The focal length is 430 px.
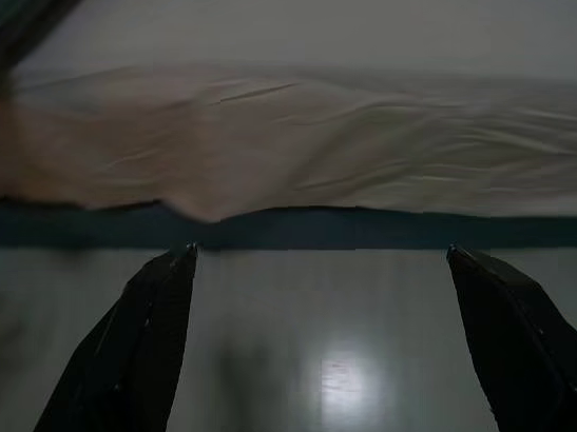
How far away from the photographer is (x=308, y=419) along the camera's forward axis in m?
0.616

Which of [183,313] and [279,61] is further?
[279,61]

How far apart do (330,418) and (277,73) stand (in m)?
0.493

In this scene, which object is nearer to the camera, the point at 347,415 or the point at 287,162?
the point at 287,162

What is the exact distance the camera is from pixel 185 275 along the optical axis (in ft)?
0.328

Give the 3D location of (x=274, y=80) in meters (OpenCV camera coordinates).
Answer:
(-0.012, -0.116, 0.365)

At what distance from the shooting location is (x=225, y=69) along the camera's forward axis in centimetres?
35.5

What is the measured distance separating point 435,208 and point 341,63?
0.226m

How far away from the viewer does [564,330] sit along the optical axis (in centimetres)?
7.5

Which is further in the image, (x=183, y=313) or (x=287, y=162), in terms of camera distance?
(x=287, y=162)

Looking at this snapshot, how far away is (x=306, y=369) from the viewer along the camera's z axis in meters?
0.644

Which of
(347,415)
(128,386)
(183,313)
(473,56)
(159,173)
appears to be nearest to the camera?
(128,386)

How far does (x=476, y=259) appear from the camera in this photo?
0.320ft

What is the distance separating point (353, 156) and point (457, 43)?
0.137m

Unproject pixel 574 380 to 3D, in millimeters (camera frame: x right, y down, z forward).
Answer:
(43, 25, 65)

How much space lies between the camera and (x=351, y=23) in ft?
1.198

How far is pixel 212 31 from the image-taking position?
362 millimetres

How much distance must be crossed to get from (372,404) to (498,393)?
23.39 inches

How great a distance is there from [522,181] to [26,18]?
495 mm

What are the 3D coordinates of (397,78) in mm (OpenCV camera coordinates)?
(91, -116, 360)

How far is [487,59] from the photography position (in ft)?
1.155

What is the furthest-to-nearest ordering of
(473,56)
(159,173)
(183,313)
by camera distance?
1. (159,173)
2. (473,56)
3. (183,313)

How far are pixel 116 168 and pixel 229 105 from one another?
0.539 feet
